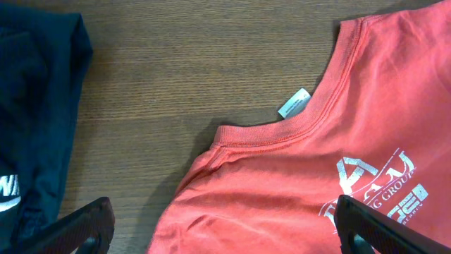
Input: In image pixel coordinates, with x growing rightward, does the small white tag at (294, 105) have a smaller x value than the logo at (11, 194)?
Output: No
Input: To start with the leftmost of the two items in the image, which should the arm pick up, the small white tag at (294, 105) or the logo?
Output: The logo
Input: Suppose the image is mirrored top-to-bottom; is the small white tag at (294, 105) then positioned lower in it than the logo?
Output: Yes
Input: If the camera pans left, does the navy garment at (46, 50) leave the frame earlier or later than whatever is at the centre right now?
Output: Later
